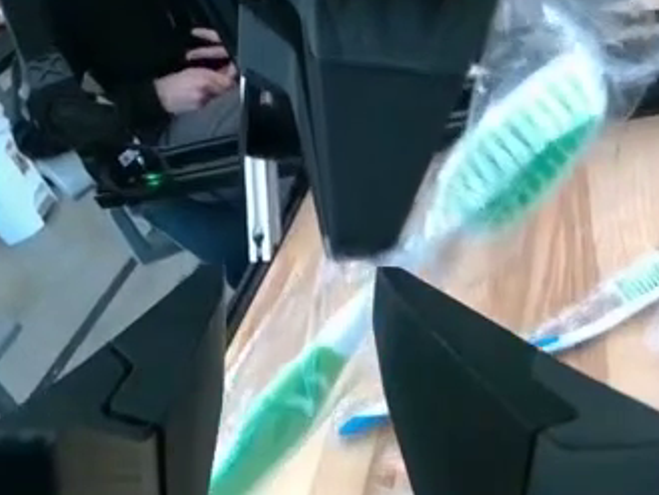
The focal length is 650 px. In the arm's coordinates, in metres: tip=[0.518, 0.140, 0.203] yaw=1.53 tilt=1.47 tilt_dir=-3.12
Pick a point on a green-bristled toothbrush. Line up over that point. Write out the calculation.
Green-bristled toothbrush: at (477, 169)
Where the gripper would land: below the picture
Error right in the picture ≈ 0.036 m
Error up in the picture ≈ 0.015 m
Picture right, in the arm's axes = (cos(yaw), sin(yaw)) = (cos(1.53), sin(1.53)) = (0.041, 0.999)
Picture up, in the arm's axes = (-sin(yaw), cos(yaw)) = (-0.999, 0.041)
Move = error right · picture right + error up · picture up = 0.036 · (0.041, 0.999) + 0.015 · (-0.999, 0.041) = (-0.014, 0.037) m
Goal = tip + move = (0.518, 0.140) + (-0.014, 0.037) = (0.504, 0.177) m
Distance to move = √((-0.014)² + 0.037²) = 0.040 m
Already lined up (within 0.02 m)? 0.040 ≥ 0.02, so no
